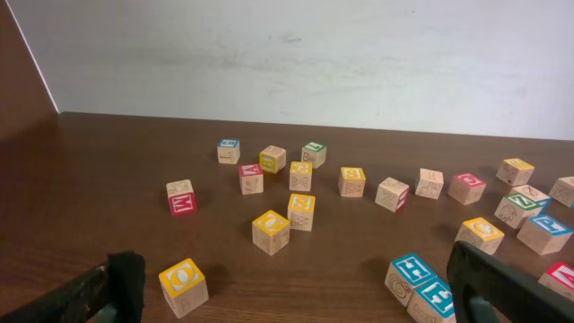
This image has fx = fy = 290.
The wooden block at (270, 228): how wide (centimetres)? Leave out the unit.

4.5

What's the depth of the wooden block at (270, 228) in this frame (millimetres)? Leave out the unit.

309

